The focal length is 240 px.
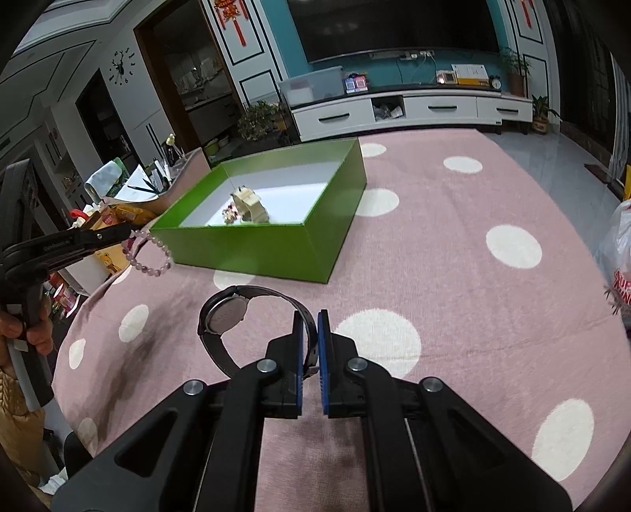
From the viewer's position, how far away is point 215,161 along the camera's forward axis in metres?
2.73

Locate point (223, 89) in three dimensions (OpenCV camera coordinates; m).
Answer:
(-1.484, -2.786, 3.162)

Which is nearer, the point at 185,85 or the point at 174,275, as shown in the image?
the point at 174,275

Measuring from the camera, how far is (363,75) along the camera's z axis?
4.776 feet

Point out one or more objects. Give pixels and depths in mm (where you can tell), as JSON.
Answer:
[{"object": "green box", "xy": [268, 247], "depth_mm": 228}, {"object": "black watch", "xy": [231, 310], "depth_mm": 137}, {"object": "cream watch", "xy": [248, 207]}]

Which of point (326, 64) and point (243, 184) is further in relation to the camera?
point (326, 64)

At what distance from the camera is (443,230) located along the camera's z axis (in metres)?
0.24

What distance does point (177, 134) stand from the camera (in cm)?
219.6

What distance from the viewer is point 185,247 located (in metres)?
0.29

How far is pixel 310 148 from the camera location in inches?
13.90

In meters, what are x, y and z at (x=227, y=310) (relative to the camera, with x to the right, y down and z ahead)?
(-0.050, 0.033, 0.135)

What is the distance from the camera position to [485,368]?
0.13 meters

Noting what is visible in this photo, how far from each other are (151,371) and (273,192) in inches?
13.63

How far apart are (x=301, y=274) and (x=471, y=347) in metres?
0.17

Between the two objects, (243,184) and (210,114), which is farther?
(210,114)

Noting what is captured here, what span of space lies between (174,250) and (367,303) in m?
0.28

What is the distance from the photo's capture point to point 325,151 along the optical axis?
34.7 cm

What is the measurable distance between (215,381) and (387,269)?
0.20 m
